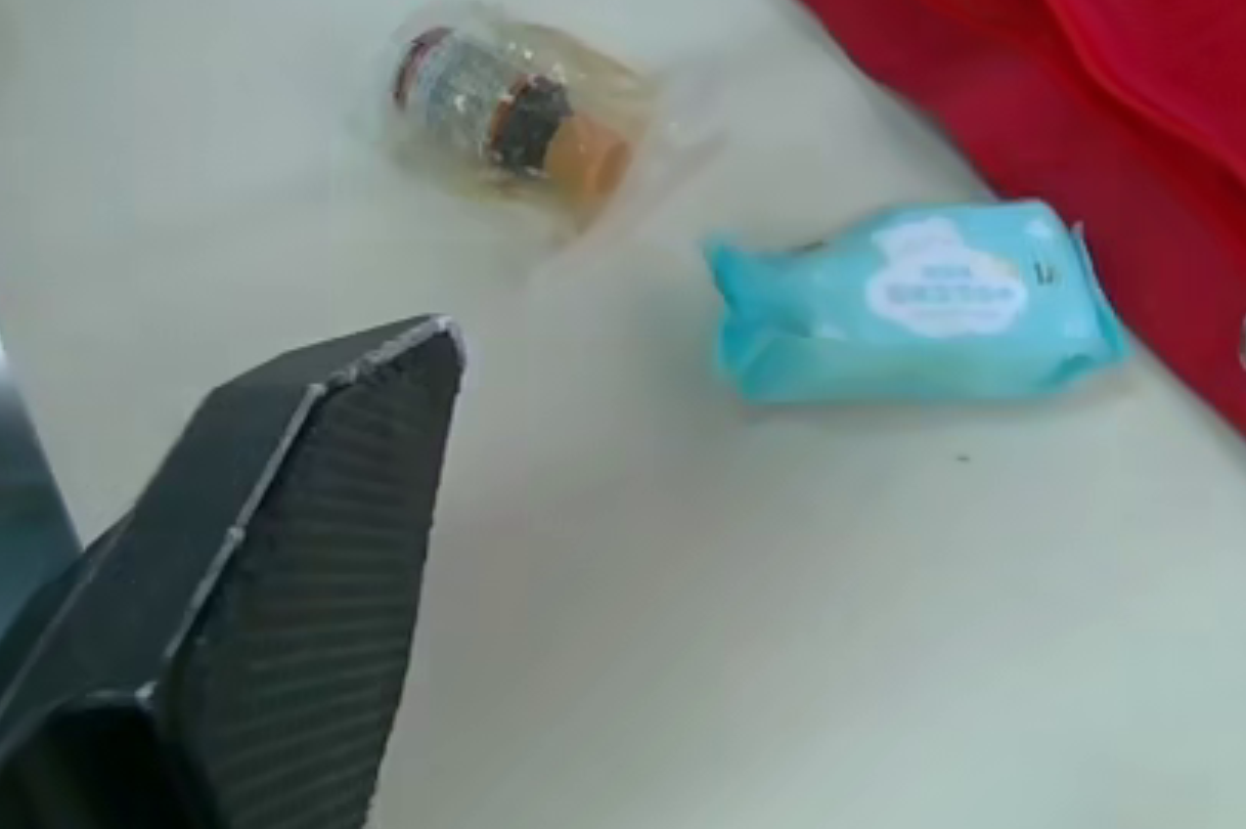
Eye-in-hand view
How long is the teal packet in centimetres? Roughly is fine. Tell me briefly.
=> The span of the teal packet along its longest direction is 9 centimetres.
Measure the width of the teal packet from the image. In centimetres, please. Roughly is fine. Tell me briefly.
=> The span of the teal packet from edge to edge is 5 centimetres.
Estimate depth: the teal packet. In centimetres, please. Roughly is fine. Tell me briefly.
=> The teal packet appears at a camera distance of 28 centimetres.
